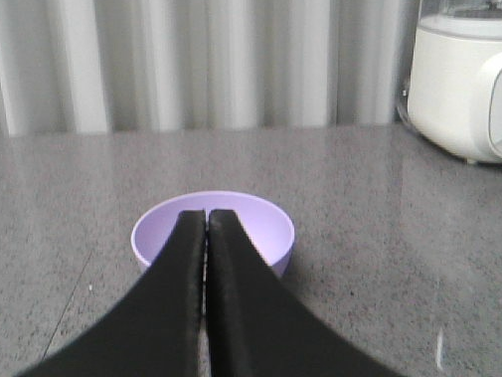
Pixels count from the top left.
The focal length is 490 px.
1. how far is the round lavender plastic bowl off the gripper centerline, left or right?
Right 6 cm
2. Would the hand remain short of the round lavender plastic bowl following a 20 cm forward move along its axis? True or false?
True
